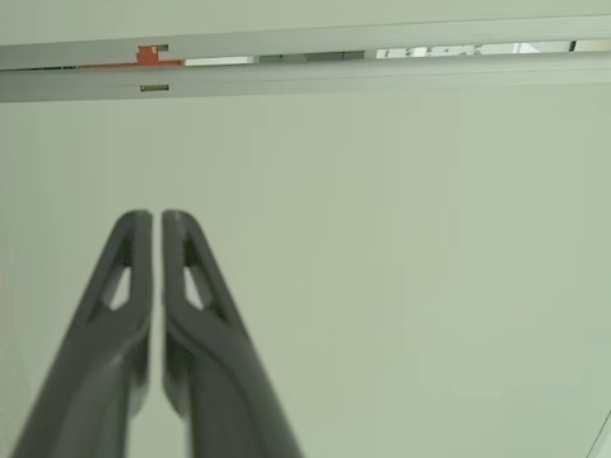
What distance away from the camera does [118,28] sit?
67.2 cm

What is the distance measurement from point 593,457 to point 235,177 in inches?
33.11

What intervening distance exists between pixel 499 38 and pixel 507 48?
0.089 ft

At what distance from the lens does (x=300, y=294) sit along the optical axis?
3.125ft

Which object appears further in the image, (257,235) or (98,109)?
(257,235)

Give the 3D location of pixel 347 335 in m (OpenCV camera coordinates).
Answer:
(0.062, 0.162, 1.012)

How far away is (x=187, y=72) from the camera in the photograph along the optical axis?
72.0cm

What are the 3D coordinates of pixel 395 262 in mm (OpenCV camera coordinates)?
(123, 44, 935)

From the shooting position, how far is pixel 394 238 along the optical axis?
0.916 metres

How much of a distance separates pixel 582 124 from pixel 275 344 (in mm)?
510

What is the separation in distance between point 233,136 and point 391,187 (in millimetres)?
226

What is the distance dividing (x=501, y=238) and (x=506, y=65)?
0.811 feet

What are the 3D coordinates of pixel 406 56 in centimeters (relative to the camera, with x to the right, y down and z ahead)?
(11.7, -20.5, 76.7)

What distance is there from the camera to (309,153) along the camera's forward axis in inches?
32.14

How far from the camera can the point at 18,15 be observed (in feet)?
2.093

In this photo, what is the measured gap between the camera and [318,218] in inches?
34.53

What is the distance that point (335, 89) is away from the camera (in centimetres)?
77.0

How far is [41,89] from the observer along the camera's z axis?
2.279 feet

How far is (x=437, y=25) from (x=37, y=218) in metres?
0.552

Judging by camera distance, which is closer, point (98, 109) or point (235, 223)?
point (98, 109)
